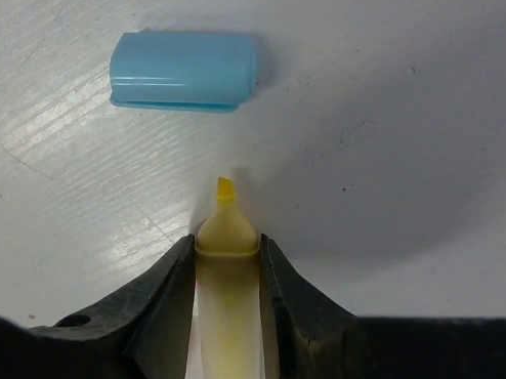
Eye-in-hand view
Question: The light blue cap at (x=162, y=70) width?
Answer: 0.022 meters.

